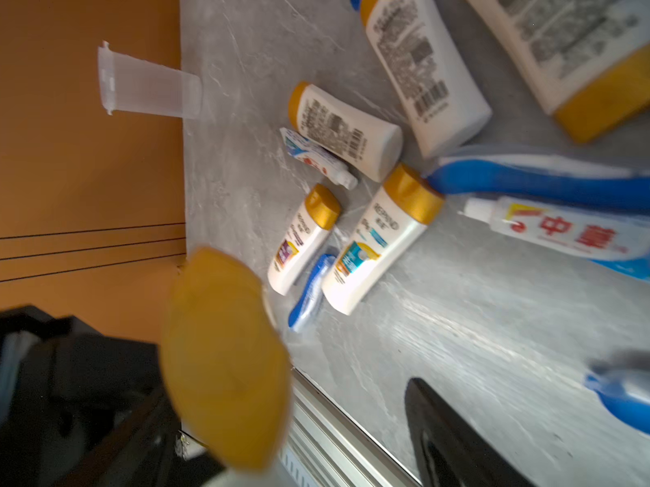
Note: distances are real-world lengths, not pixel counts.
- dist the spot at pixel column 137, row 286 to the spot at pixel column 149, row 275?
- Approx. 3.3 cm.
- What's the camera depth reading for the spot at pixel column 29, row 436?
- Approx. 7.4 cm.
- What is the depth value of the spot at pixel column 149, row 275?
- Approx. 59.5 cm.
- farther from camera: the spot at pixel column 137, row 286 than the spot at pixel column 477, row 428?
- Yes.
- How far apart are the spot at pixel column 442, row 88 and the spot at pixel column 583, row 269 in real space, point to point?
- Approx. 11.2 cm.
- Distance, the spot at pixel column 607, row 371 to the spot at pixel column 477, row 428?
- Approx. 8.1 cm.
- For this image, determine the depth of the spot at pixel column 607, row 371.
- Approx. 15.3 cm.
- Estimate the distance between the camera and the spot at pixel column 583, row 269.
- Approx. 15.4 cm.
